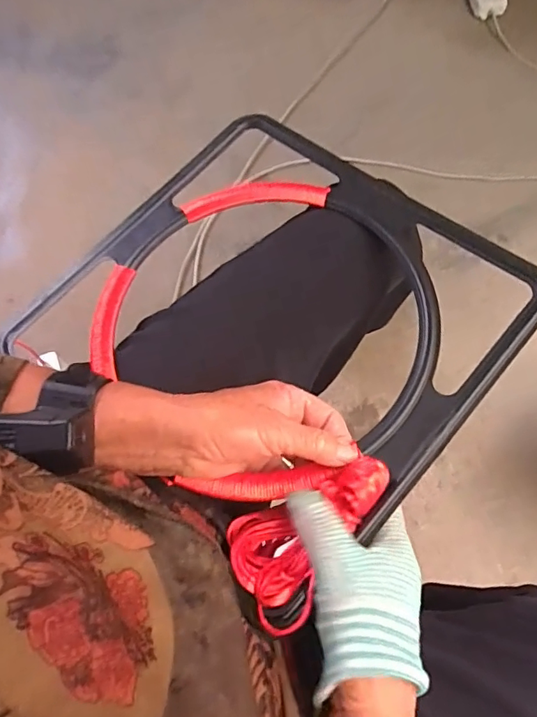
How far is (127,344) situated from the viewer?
1.349 feet

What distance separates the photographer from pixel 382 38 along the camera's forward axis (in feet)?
4.564

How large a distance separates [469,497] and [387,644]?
24.23 inches

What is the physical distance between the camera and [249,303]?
41.3 centimetres

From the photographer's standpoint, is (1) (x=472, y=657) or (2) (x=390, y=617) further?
(1) (x=472, y=657)

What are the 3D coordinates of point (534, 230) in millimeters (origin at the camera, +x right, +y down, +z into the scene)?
(567, -272, 1056)

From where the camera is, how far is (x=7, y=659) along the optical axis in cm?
17.8

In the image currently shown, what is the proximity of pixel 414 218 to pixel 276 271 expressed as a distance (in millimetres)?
124

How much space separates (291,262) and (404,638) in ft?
0.933

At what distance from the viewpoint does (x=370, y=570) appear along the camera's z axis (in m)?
0.289

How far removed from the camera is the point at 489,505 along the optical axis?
2.674 ft

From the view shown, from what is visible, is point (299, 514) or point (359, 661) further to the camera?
point (299, 514)

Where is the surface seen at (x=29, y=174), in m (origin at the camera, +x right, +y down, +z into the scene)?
(-0.574, -0.441, 1.213)

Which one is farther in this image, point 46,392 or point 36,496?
point 46,392

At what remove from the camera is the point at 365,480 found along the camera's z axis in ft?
0.982

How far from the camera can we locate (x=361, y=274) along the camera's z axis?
0.405 meters

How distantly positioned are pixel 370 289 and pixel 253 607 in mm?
253

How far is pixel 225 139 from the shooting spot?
0.485 meters

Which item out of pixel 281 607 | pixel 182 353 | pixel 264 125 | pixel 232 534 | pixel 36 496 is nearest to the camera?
pixel 36 496

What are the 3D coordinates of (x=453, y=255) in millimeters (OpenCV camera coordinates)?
(377, -210, 1012)

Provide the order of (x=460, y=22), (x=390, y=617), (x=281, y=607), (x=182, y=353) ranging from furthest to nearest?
(x=460, y=22), (x=182, y=353), (x=281, y=607), (x=390, y=617)

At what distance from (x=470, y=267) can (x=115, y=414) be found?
0.867 metres

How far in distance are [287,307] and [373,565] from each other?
0.688ft
